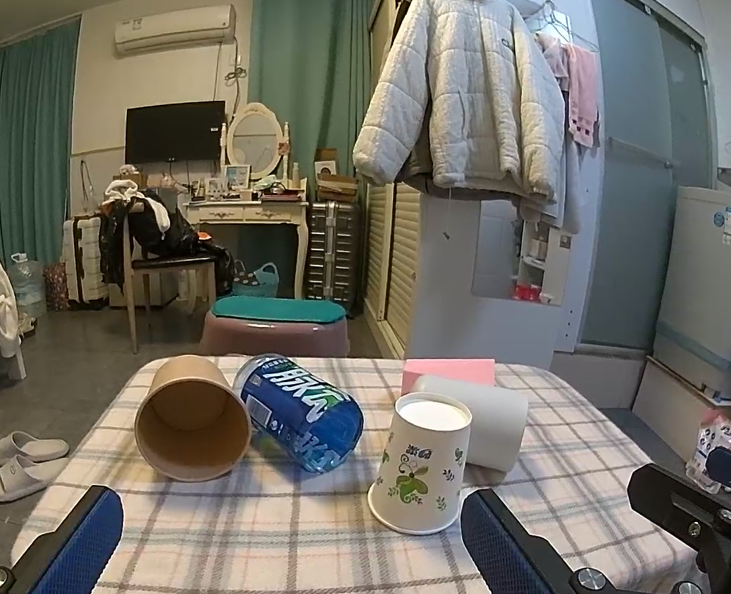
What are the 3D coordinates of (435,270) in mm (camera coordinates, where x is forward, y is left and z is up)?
(1390, -237, 92)

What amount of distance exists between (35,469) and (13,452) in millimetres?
135

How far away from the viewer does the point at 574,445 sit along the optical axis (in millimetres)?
385

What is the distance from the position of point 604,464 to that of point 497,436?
0.514 ft

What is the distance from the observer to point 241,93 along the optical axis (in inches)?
102.06

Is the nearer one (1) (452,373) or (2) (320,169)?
(1) (452,373)

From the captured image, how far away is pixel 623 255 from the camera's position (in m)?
1.524

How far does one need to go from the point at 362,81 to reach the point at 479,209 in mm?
1803

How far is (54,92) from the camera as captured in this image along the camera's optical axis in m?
2.383

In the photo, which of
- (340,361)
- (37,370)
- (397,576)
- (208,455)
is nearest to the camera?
(397,576)

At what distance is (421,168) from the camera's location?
1.179 m

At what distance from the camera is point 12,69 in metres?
2.226

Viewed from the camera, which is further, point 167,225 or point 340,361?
point 167,225

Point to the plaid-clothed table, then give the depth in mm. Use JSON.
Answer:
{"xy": [306, 572], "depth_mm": 207}

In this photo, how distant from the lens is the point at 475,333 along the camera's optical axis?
1.457 metres

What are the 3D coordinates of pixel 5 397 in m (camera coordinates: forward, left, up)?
(1.177, 1.456, -0.346)

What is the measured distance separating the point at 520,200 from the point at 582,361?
0.746 metres

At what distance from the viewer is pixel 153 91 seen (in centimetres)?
249.5
